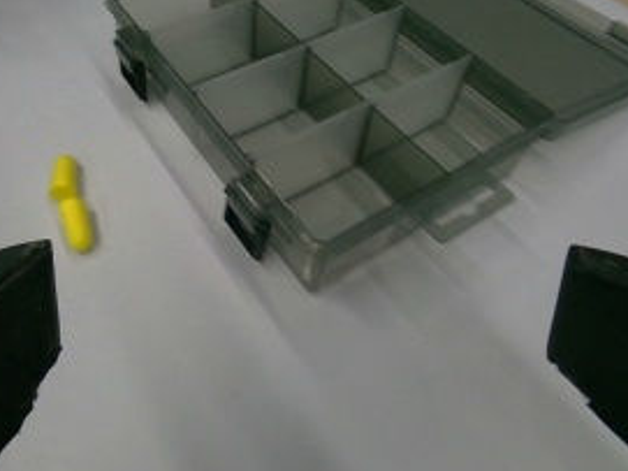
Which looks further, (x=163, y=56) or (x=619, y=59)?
(x=619, y=59)

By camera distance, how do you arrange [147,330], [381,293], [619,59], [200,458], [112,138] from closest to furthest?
[200,458] < [147,330] < [381,293] < [112,138] < [619,59]

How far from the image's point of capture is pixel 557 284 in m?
0.23

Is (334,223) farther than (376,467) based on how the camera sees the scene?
Yes

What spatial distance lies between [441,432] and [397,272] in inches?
2.61

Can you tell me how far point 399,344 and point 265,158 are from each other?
93 mm

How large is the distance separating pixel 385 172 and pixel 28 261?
0.18 m

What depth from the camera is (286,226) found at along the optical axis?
19.0cm

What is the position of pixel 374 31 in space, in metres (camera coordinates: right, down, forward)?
(0.031, -0.107, 0.266)

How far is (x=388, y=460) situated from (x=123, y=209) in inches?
6.08

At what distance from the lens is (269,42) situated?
267mm

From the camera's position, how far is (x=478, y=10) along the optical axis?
0.34 meters

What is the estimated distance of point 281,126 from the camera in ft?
0.87

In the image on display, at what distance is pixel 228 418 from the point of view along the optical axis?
0.612 feet

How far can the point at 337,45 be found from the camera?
10.10 inches

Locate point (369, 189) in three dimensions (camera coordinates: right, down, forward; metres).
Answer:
(0.026, -0.023, 0.249)

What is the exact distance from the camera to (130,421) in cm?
18.1

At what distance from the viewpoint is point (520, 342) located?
0.713ft

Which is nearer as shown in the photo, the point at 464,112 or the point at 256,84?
the point at 256,84

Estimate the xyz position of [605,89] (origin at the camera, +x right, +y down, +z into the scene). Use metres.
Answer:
(0.165, -0.084, 0.305)

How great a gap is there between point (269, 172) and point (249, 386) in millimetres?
87

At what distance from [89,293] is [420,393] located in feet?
0.46

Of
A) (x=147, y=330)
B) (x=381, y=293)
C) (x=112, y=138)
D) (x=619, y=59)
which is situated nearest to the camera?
(x=147, y=330)
